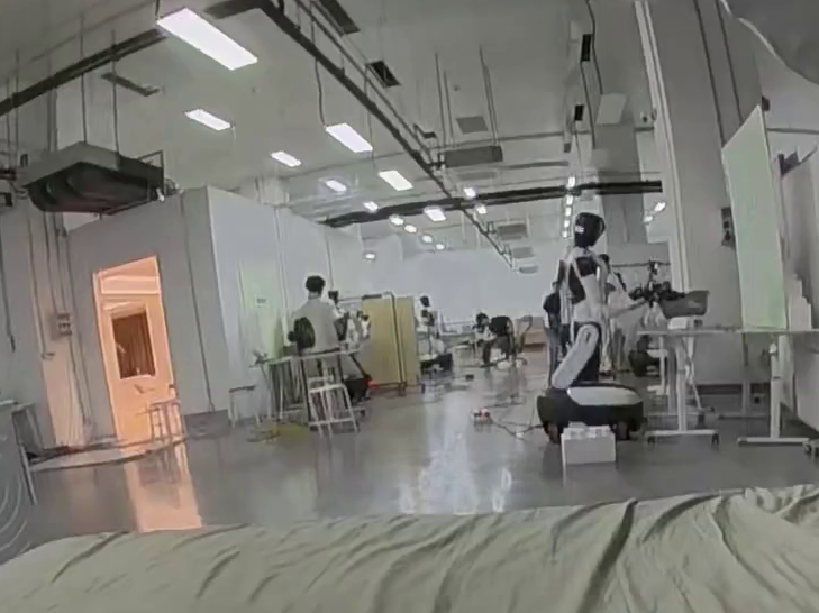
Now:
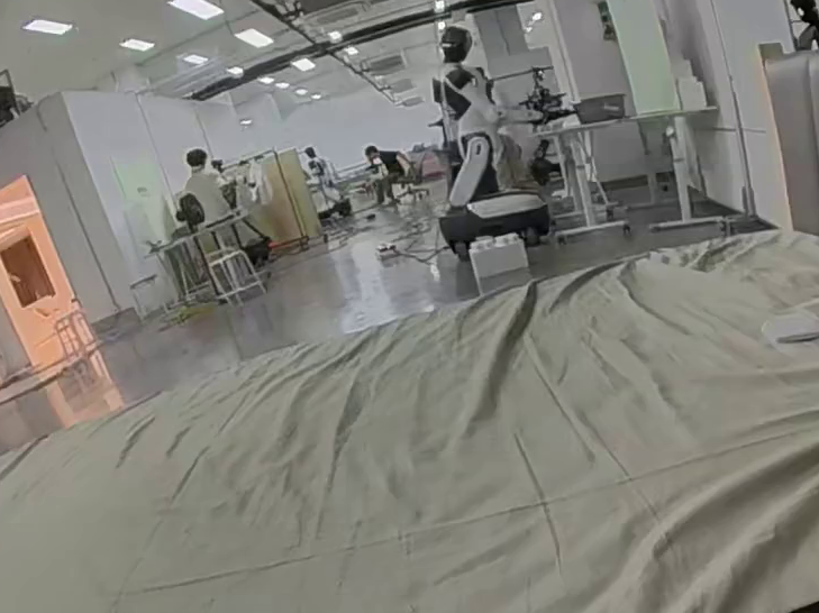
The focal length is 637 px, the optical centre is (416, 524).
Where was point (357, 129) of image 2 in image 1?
[473, 287]
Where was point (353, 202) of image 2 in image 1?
[455, 357]
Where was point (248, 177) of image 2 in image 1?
[362, 313]
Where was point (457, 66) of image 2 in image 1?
[585, 252]
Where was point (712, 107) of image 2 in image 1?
[817, 329]
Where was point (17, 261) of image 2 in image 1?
[127, 332]
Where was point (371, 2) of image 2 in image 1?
[509, 168]
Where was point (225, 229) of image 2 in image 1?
[331, 359]
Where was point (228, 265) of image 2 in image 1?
[327, 395]
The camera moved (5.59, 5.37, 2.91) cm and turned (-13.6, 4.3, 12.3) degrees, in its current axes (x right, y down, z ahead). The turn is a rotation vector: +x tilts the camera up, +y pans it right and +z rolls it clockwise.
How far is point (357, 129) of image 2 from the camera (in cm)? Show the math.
Match in image 1: (473, 287)
Lens distortion: too large to triangulate
Estimated depth ≈ 636.0 cm
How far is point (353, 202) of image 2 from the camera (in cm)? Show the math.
Match in image 1: (455, 357)
Lens distortion: too large to triangulate
Estimated depth ≈ 643.9 cm
